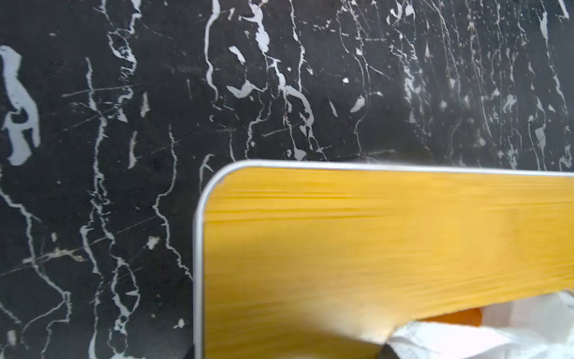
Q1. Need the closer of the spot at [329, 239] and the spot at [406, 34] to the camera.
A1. spot at [329, 239]

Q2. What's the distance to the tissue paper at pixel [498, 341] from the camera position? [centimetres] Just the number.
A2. 10.0

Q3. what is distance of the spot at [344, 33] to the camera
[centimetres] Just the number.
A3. 20.5

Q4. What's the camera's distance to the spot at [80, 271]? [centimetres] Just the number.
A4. 13.9

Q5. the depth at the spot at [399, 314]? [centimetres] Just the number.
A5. 8.9

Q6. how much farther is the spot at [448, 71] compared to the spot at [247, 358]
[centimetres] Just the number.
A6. 16.4

